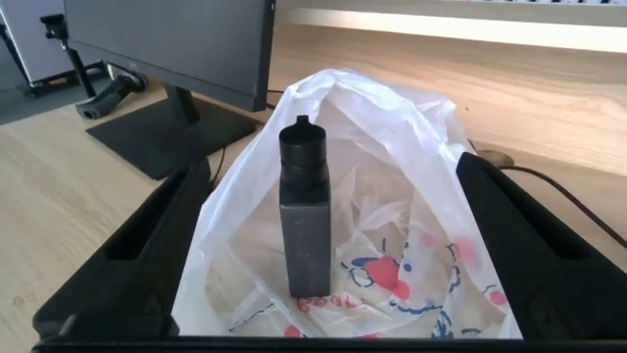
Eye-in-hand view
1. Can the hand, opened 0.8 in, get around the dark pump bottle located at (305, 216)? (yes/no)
No
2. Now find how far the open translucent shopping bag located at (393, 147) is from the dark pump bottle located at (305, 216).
Best guess: 4.7 in.
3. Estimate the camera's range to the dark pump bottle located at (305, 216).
The depth is 8.1 in.
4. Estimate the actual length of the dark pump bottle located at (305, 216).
I make the dark pump bottle located at (305, 216) about 5.6 in.
